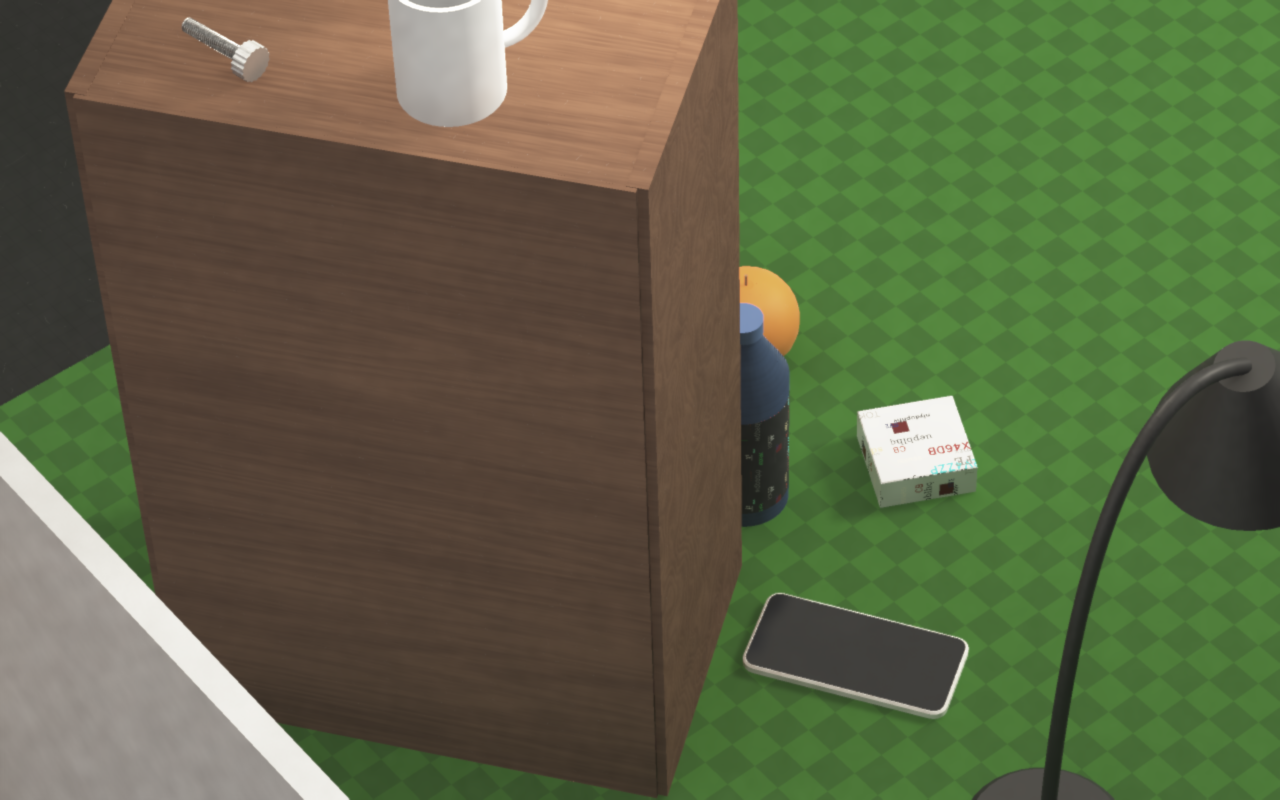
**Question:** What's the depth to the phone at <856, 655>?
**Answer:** 9.3 ft.

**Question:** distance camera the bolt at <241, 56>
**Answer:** 7.8 ft.

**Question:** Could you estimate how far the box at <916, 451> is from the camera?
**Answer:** 9.7 ft.

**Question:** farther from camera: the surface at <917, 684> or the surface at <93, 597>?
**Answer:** The surface at <917, 684>.

